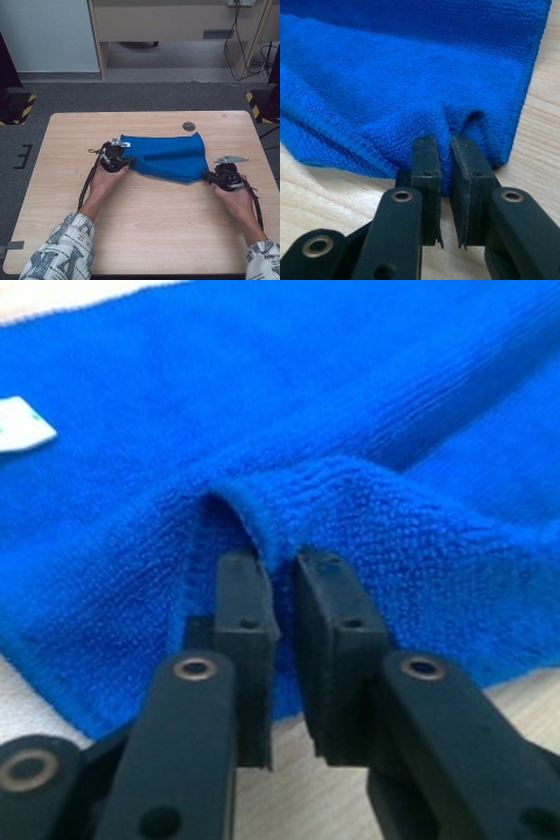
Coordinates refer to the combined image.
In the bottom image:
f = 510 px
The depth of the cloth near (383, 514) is 11.4 centimetres.
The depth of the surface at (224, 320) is 17.7 centimetres.
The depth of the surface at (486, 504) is 15.9 centimetres.
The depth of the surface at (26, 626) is 9.0 centimetres.
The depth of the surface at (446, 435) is 17.2 centimetres.
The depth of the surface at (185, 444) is 14.7 centimetres.
